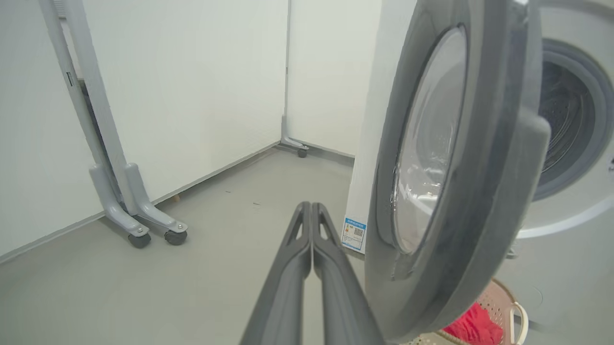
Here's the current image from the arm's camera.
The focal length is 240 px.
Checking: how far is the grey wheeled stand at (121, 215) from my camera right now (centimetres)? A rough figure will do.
63 cm
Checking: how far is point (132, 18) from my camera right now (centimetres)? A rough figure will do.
53 cm
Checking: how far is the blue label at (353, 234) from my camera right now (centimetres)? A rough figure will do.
67 cm
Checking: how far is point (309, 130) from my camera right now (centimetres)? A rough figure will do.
116 cm
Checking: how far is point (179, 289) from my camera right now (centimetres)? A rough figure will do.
52 cm
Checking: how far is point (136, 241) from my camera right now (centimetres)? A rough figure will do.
59 cm
